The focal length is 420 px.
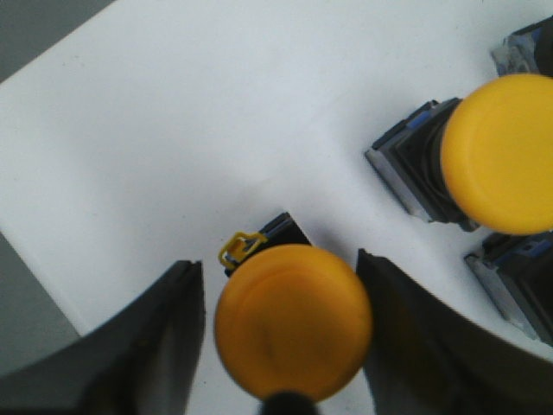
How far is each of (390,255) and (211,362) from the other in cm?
8.6

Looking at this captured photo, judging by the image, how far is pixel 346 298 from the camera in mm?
100

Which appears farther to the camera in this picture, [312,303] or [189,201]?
[189,201]

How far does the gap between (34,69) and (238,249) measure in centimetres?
10.8

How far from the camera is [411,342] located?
84 millimetres

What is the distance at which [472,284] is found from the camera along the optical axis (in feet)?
0.580

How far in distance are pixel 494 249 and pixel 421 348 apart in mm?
103

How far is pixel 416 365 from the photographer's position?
0.267 ft

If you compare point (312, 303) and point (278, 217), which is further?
point (278, 217)

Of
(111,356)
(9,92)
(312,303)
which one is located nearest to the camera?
(111,356)

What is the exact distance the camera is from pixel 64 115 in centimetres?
17.0

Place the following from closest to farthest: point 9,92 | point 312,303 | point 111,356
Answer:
point 111,356 < point 312,303 < point 9,92

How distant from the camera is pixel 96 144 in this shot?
17.1 centimetres

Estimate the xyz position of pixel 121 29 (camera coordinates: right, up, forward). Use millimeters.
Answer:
(-62, 63, 170)

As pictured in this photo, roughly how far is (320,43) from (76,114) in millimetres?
102

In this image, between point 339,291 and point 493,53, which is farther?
point 493,53

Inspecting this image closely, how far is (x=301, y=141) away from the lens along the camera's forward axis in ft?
0.568

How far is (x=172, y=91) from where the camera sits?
0.171 meters

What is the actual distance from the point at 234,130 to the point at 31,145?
8.1cm

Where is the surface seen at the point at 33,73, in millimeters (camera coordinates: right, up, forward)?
(-96, 46, 169)

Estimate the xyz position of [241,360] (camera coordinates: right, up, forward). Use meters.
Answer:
(-0.008, -0.040, 0.100)

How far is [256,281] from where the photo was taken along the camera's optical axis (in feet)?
0.330
